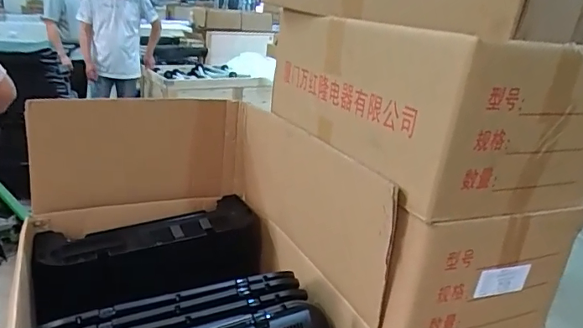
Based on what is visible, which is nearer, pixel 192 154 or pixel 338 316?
pixel 338 316

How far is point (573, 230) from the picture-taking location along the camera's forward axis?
84.6cm

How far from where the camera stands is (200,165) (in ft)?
4.01

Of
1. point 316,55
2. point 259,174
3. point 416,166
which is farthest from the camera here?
point 259,174

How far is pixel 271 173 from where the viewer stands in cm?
119.7

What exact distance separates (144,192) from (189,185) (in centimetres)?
11.7

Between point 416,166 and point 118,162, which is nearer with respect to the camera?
point 416,166

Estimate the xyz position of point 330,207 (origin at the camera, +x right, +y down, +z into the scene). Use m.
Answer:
(0.096, 0.109, 1.215)

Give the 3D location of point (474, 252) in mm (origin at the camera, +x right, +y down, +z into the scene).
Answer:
(272, 133, 748)

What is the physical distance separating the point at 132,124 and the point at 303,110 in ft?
1.30

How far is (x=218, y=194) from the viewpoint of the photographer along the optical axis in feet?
4.11

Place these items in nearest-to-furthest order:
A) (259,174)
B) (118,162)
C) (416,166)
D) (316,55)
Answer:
(416,166), (316,55), (118,162), (259,174)

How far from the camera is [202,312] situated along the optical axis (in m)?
0.80

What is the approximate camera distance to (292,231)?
1.28 m

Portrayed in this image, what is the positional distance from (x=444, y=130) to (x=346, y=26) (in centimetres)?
24.1

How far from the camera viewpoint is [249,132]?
1.16 metres

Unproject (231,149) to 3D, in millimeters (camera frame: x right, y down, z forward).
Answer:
(-155, -36, 1212)

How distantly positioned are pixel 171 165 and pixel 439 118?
720 mm

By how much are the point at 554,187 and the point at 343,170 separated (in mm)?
437

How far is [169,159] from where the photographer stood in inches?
46.11

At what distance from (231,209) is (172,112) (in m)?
0.29

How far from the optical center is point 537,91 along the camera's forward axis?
66.8 centimetres

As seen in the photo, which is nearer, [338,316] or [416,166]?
[416,166]
